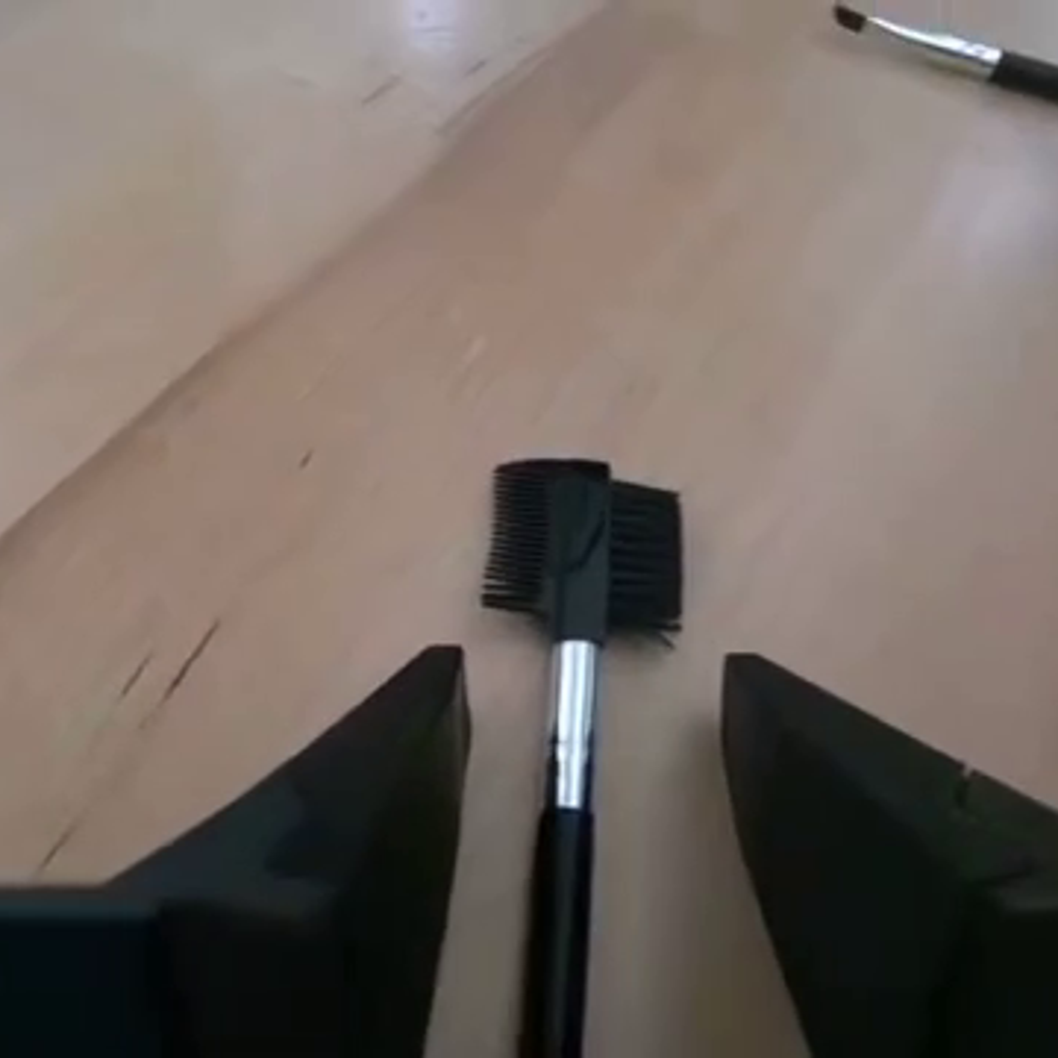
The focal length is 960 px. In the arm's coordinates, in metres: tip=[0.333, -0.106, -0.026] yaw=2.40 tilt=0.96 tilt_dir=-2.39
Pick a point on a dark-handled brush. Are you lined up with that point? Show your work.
Dark-handled brush: at (583, 533)
Where the gripper would land, going straight down: (598, 702)
Offset right in the picture: about -0.004 m
Offset up in the picture: about 0.011 m
Picture right, in the arm's axes = (cos(yaw), sin(yaw)) = (cos(2.40), sin(2.40)) = (-0.737, 0.675)
Picture up, in the arm's axes = (-sin(yaw), cos(yaw)) = (-0.675, -0.737)
Move = offset right * picture right + offset up * picture up = -0.004 * (-0.737, 0.675) + 0.011 * (-0.675, -0.737) = (-0.004, -0.011) m
Target = tip + move = (0.333, -0.106) + (-0.004, -0.011) = (0.329, -0.117) m
Distance to move = sqrt((-0.004)^2 + (-0.011)^2) = 0.012 m
Lined up (within 0.02 m)? 0.012 < 0.02, so yes
